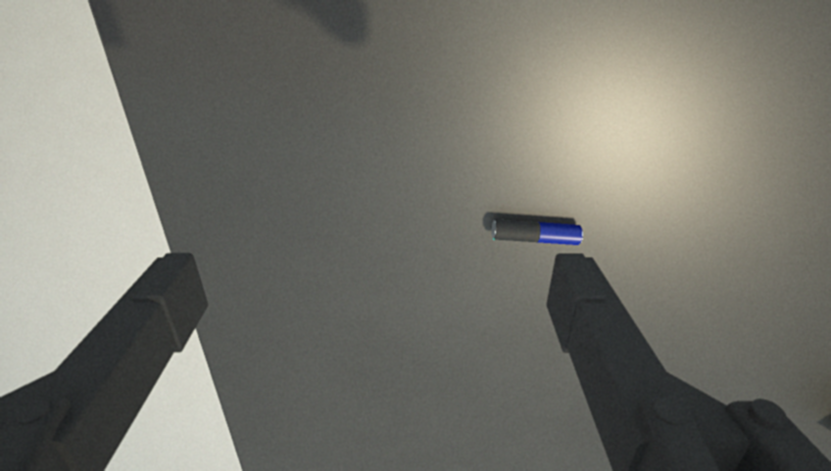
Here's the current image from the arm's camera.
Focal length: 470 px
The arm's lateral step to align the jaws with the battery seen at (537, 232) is 7 cm to the right.
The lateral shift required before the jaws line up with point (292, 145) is 5 cm to the left.
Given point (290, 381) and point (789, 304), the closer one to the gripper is point (290, 381).
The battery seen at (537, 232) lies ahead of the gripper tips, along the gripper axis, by 11 cm.
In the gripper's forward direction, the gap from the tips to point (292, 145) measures 11 cm.
